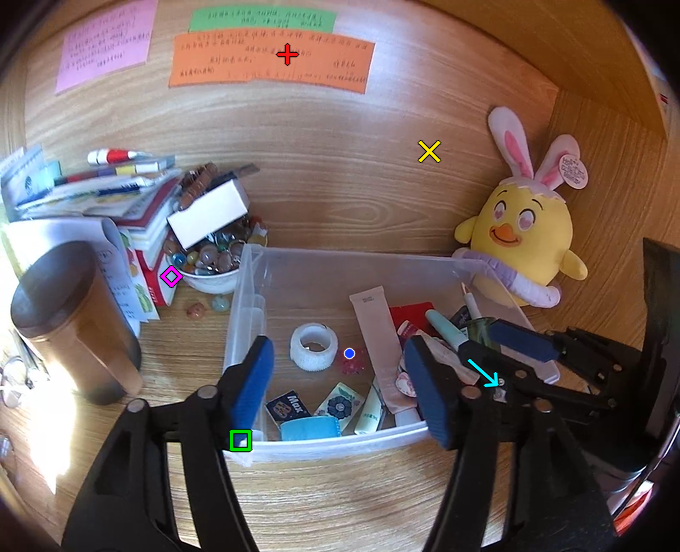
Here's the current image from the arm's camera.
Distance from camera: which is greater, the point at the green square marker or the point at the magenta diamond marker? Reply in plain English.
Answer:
Checking the point at the green square marker against the point at the magenta diamond marker, the farther from the camera turns out to be the point at the magenta diamond marker.
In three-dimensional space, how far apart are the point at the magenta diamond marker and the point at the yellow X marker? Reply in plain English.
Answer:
The Euclidean distance from the point at the magenta diamond marker to the point at the yellow X marker measures 338 mm.
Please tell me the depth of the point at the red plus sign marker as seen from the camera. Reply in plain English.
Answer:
From where the picture was taken, the point at the red plus sign marker is about 187 mm away.
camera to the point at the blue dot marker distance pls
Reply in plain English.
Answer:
In camera coordinates, the point at the blue dot marker has a depth of 229 mm.
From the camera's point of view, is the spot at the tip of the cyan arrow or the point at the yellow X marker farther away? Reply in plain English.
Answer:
When the point at the yellow X marker and the spot at the tip of the cyan arrow are compared by camera distance, the farther is the point at the yellow X marker.
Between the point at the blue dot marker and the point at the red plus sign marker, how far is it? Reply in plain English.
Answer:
Measured point to point, the point at the red plus sign marker and the point at the blue dot marker are 300 mm apart.
